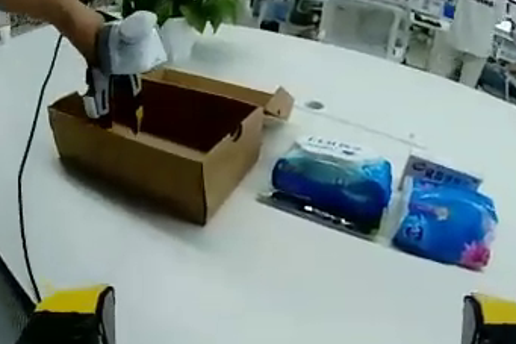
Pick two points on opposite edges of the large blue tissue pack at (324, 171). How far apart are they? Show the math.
Real size ≈ 13.6 cm
Endpoints: (285, 156), (390, 198)
Size in the image = sqrt((390 - 285)^2 + (198 - 156)^2) = 113 px
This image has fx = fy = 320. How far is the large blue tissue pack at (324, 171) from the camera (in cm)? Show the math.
Distance = focal length * real size / size in the image = 320 * 13.6 / 113 = 38.5 cm
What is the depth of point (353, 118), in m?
0.639
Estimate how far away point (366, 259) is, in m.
0.336
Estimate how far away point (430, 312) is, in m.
0.276
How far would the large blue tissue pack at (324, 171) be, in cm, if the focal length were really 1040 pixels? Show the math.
Distance = focal length * real size / size in the image = 1040 * 13.6 / 113 = 125.2 cm
